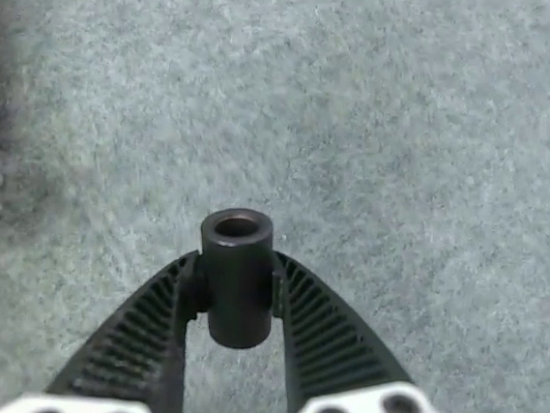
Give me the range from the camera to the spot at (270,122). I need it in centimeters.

~27.6 centimeters

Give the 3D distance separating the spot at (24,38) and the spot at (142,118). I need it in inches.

~3.3 inches

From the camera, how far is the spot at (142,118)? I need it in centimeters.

~25.9 centimeters

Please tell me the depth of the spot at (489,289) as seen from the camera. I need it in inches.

~11.2 inches

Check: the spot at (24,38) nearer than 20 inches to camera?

yep

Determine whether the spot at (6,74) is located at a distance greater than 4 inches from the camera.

yep

